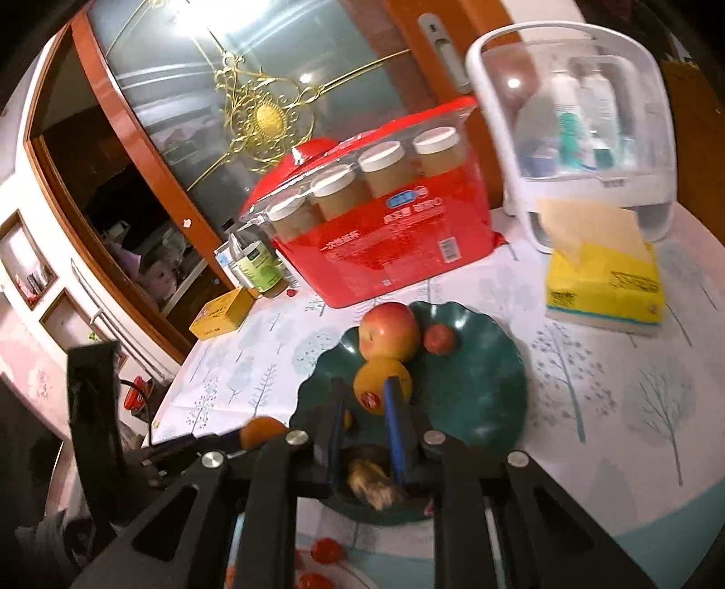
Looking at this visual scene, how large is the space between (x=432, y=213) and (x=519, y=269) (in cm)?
13.8

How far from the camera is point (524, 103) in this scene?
240 millimetres

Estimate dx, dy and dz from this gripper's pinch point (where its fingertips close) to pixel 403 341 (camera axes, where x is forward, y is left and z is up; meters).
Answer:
(0.140, -0.038, 0.008)

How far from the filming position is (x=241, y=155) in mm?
487

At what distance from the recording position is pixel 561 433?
6.65 inches

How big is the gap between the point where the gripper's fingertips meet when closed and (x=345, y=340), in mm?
215

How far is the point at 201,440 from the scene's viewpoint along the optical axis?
17.1 centimetres

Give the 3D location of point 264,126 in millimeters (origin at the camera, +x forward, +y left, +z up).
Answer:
(436, 197, 368)

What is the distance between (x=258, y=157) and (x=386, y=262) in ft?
1.254

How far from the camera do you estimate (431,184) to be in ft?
0.933

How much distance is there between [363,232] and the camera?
330 mm

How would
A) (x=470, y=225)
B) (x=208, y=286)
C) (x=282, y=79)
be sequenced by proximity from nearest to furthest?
(x=470, y=225), (x=282, y=79), (x=208, y=286)

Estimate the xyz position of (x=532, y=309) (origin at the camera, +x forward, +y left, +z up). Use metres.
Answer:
(0.269, -0.188, 0.003)

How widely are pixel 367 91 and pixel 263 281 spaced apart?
44.1 cm

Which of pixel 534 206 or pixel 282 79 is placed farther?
pixel 282 79

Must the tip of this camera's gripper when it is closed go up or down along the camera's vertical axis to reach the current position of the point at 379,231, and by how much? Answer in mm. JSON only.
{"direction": "up", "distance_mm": 135}

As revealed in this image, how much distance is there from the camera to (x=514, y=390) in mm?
200

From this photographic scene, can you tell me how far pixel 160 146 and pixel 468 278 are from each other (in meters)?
0.751

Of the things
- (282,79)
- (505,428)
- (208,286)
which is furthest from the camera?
(208,286)

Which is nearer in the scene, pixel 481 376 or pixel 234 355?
pixel 481 376

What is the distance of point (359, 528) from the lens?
0.191 meters

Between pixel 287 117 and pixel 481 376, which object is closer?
pixel 481 376

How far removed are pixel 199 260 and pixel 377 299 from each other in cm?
155.2

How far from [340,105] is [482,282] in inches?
15.67

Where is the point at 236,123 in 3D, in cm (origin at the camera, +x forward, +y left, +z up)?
(43.3, 26.4, 39.3)

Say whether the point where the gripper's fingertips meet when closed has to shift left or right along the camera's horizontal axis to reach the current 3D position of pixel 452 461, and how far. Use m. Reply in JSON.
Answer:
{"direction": "right", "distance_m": 0.023}

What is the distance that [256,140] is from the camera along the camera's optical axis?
0.461 metres
